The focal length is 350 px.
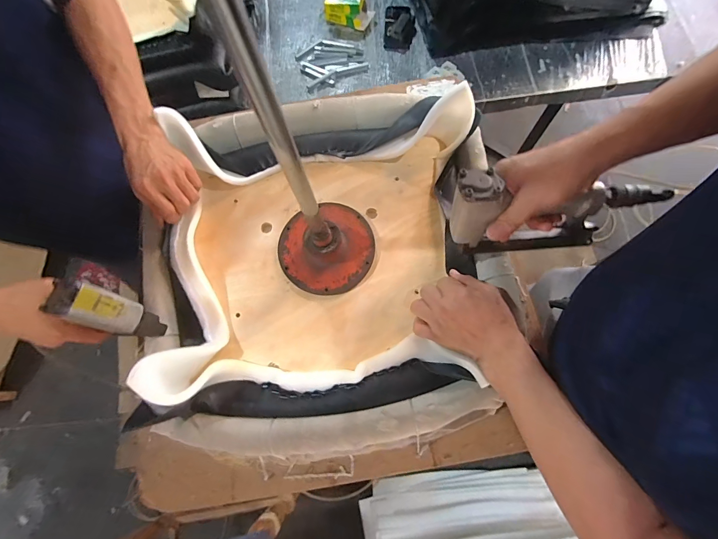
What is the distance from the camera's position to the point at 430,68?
1056 mm

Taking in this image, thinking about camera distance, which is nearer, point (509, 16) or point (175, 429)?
point (175, 429)

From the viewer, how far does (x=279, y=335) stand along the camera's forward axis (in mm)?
505

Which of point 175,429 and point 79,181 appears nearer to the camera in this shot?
point 175,429

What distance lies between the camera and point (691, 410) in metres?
0.193

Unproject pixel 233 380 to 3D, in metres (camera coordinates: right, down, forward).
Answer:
(-0.168, 0.149, 0.465)

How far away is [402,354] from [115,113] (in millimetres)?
526

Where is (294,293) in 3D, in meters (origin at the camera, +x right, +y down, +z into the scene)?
(-0.097, 0.036, 0.519)

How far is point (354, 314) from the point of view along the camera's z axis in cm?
50.8

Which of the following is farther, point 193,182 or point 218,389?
point 193,182

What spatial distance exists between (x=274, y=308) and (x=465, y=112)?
417 millimetres

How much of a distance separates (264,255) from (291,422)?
0.245 meters

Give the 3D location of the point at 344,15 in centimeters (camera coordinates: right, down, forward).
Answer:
(-4.6, -79.5, 108.4)

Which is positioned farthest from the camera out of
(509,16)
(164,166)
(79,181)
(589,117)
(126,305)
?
(589,117)

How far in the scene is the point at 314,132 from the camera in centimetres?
59.6

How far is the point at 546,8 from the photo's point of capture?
951 millimetres

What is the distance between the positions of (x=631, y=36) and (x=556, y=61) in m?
0.229

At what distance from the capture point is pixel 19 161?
0.471 m

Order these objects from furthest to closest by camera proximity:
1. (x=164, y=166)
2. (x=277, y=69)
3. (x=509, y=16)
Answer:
(x=277, y=69) → (x=509, y=16) → (x=164, y=166)

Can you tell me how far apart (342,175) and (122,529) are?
1653mm

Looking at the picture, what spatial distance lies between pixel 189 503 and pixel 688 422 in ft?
1.853

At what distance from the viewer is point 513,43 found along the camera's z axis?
1053 mm

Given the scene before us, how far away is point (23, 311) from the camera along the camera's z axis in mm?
404
